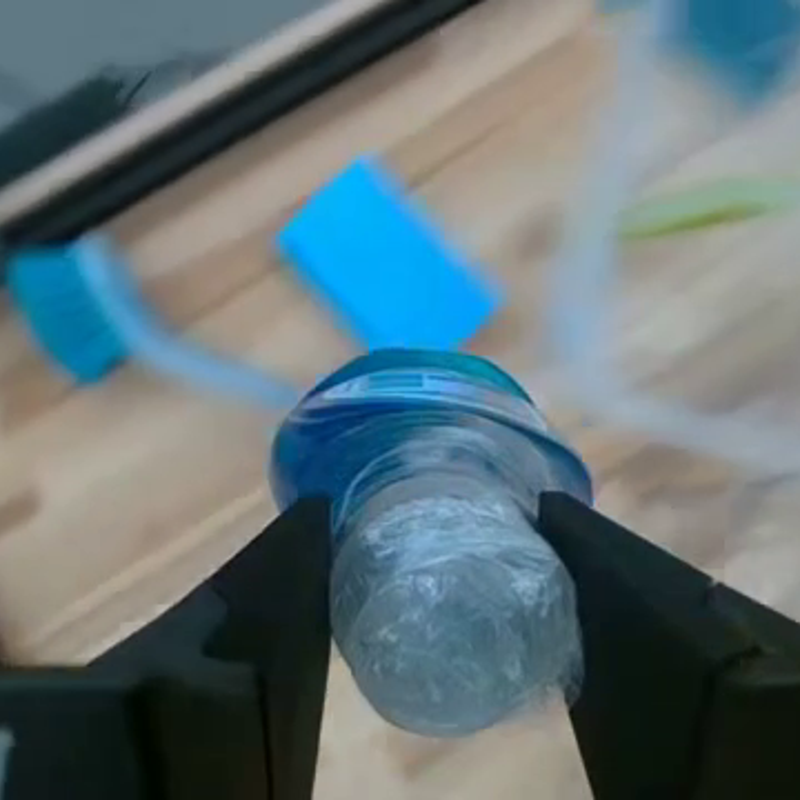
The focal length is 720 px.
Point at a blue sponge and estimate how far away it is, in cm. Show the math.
Location: (405, 292)
Opposite edges: (338, 314), (432, 229)
Apparent size = √((432 − 338)² + (314 − 229)²) = 127 px
Actual size ≈ 6.4 cm
Depth = focal length × actual size ÷ apparent size = 720 × 6.4 ÷ 127 = 36.3 cm
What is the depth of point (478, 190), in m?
0.382
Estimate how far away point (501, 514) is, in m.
0.094
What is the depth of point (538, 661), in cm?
8.4
